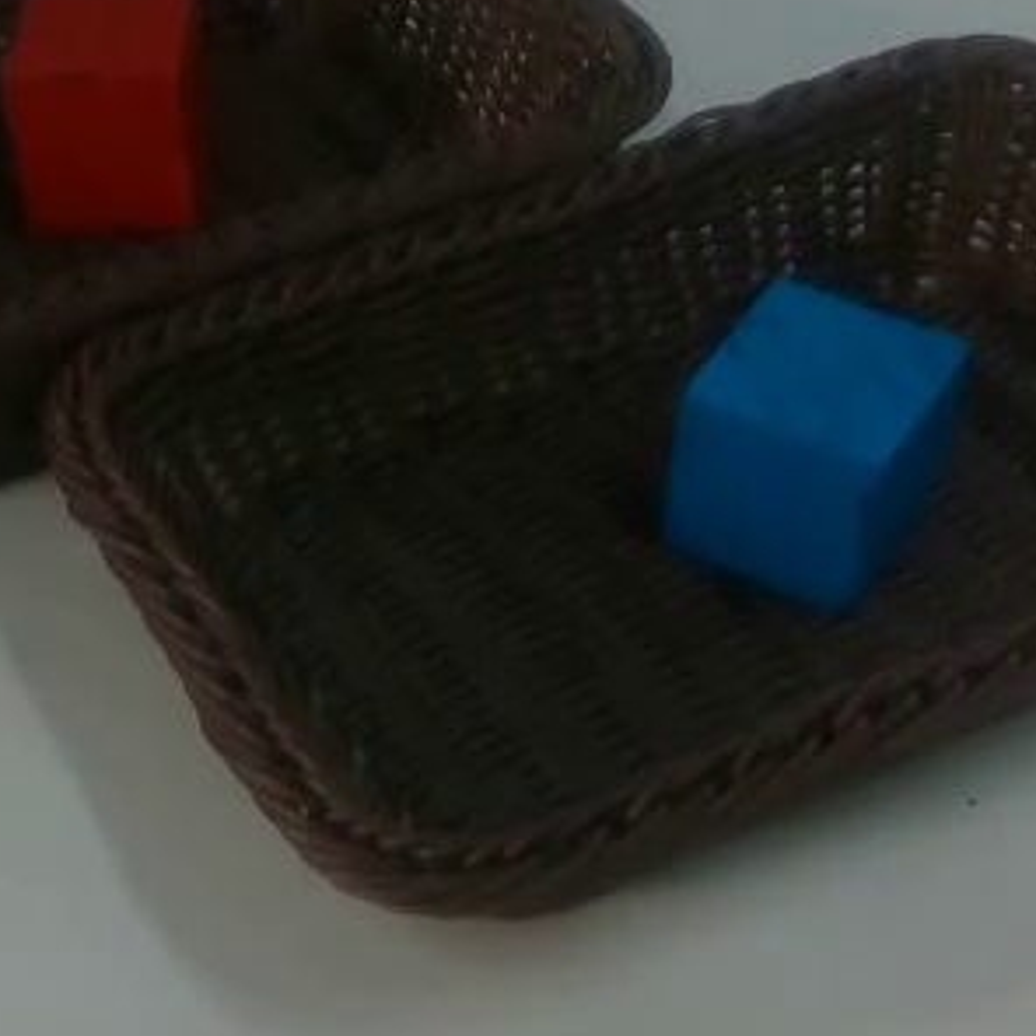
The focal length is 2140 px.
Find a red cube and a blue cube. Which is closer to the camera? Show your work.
Red cube: pixel (103, 68), depth ≈ 57.0 cm
Blue cube: pixel (820, 411), depth ≈ 48.1 cm
Compare the depths: 48.1 < 57.0
Answer: blue cube
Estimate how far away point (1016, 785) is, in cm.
48.8
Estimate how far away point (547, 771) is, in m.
0.478
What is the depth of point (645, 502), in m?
0.537
